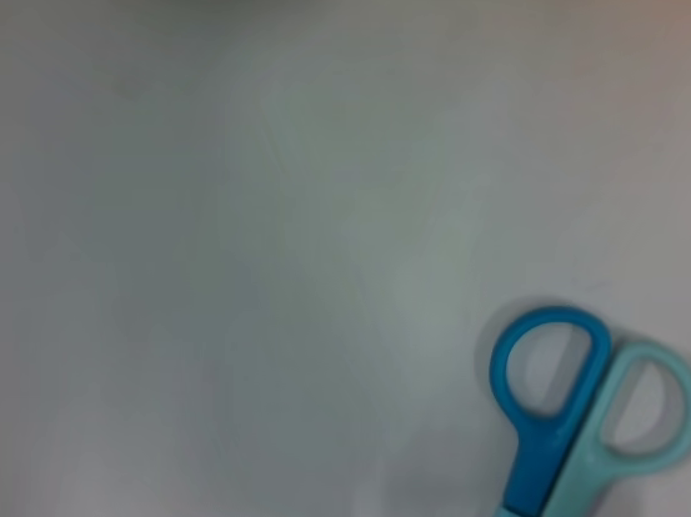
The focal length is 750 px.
How far does the camera sit from the blue scissors at 577,412? 198 millimetres
Not the pixel distance, the real one: how far is the blue scissors at 577,412 from point 401,224? 67 millimetres
What's the depth to point 250,81? 217 millimetres
Is the camera more than 100 millimetres away from point 401,224? Return a boolean. true
Depth to point 244,221, please. 217 millimetres
Camera distance of point 76,462? 226 millimetres
How far does the camera sit from point 366,58? 211 millimetres
